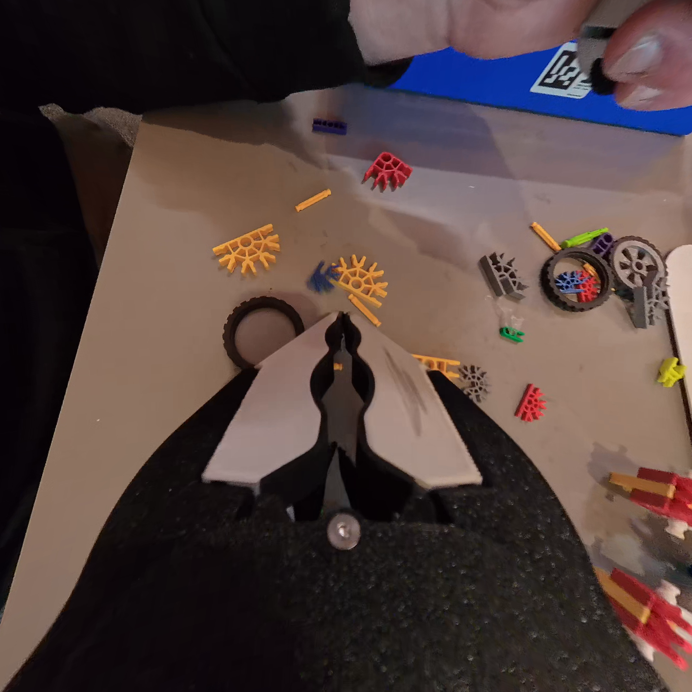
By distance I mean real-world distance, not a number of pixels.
The point at (457, 204) lies at a distance from the point at (186, 475) of about 21.7 centimetres.
The point at (268, 85) lies at a distance from the point at (67, 462) of about 21.4 centimetres.
The point at (9, 394) lies at a distance from the point at (192, 252) of about 13.1 centimetres.
